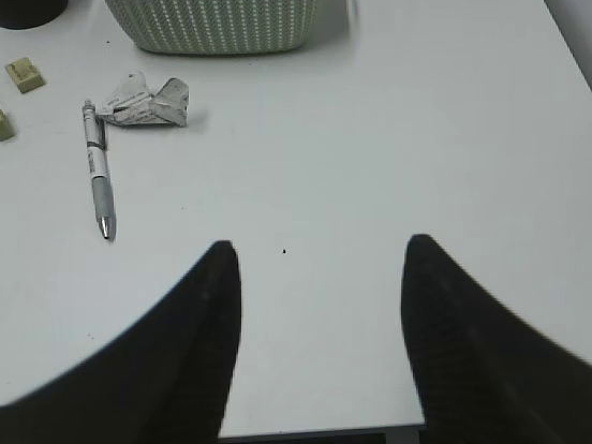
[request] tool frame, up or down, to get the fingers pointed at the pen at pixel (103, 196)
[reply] down
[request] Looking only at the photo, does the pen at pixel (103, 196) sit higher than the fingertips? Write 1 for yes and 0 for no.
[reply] 1
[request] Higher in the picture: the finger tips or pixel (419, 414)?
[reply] the finger tips
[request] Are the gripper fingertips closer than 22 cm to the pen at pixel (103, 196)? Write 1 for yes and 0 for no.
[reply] 0
